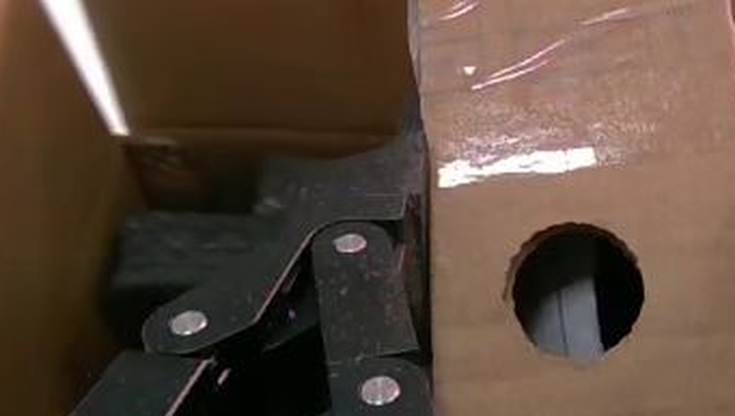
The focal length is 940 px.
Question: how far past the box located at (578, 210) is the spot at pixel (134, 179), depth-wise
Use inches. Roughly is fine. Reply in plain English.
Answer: The spot at pixel (134, 179) is farther by 15 inches.

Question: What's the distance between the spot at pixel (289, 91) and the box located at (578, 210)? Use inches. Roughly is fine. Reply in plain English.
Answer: Approximately 14 inches.

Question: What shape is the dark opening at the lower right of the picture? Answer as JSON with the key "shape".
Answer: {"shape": "round"}

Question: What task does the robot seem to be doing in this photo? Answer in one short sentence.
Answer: The gripper seems to be reaching into an open container, perhaps to pick something out of it.

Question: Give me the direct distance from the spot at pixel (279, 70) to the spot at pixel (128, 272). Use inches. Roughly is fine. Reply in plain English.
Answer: My estimate is 5 inches.

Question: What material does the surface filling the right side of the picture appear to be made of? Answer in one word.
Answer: Cardboard

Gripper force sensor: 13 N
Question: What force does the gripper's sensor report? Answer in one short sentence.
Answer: The gripper's force sensor reports 13 N.

